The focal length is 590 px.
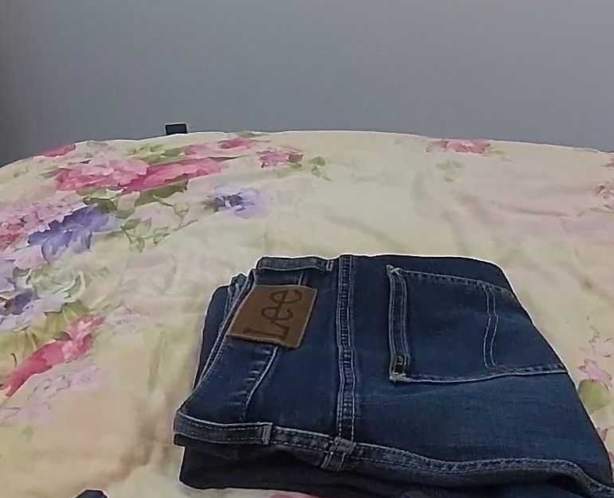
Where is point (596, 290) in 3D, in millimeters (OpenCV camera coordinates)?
(288, 31, 541)

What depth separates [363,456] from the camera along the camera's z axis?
31.8 centimetres

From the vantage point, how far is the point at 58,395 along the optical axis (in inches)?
14.96

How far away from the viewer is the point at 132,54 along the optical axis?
2.156 m

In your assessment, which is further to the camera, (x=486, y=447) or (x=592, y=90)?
(x=592, y=90)

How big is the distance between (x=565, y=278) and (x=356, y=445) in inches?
13.72

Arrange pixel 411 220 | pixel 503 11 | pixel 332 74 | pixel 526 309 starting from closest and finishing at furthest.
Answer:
pixel 526 309 → pixel 411 220 → pixel 503 11 → pixel 332 74

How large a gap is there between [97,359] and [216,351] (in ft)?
0.309

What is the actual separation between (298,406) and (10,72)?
8.102 ft

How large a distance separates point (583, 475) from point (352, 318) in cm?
20.8

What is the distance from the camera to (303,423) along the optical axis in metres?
0.330

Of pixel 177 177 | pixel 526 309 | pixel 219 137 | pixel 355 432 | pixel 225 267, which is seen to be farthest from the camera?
pixel 219 137

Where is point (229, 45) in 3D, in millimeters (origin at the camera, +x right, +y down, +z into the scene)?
(-265, -752, 2076)

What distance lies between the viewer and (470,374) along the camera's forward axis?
0.392 meters

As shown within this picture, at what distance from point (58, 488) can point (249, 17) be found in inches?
77.18

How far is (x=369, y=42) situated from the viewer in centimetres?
196.8

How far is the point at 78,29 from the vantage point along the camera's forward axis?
2145 mm

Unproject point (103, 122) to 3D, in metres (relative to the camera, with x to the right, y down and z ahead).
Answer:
(-0.818, -0.547, 2.320)

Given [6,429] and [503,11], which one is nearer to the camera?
[6,429]

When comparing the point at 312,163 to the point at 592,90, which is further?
the point at 592,90

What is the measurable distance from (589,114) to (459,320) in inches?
69.20

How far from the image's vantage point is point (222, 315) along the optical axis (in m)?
0.485

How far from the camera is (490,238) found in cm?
62.9
